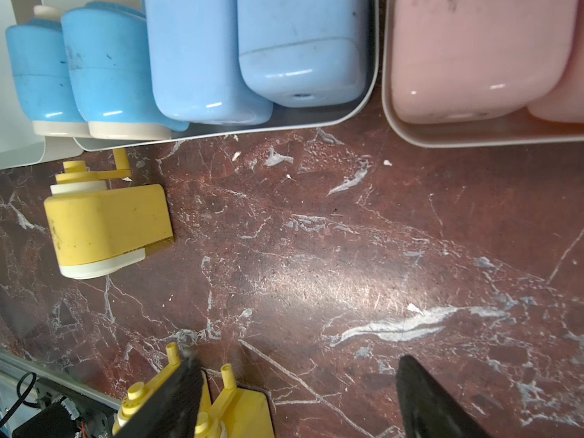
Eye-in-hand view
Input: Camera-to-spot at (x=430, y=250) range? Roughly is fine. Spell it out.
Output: Eighteen centimetres.
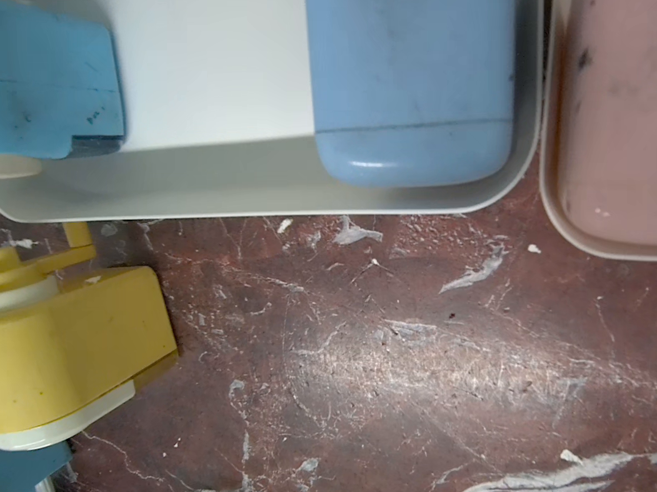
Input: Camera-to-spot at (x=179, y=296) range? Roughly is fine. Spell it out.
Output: Twenty-seven centimetres.
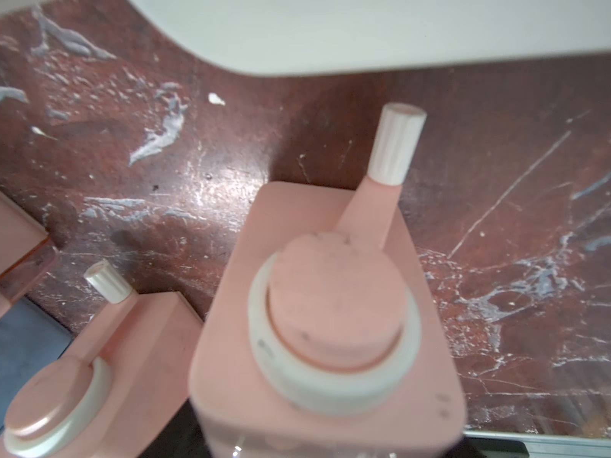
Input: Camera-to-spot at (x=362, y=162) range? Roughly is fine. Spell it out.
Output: Ten centimetres.
